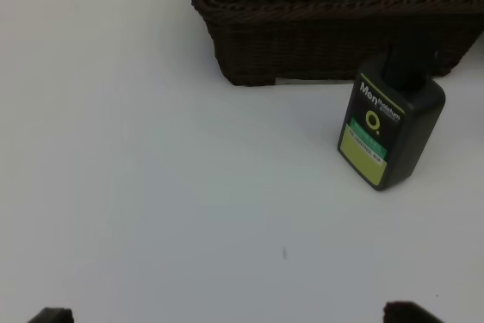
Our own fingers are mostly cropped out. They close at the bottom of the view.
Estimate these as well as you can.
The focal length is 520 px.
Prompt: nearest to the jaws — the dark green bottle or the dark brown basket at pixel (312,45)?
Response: dark green bottle

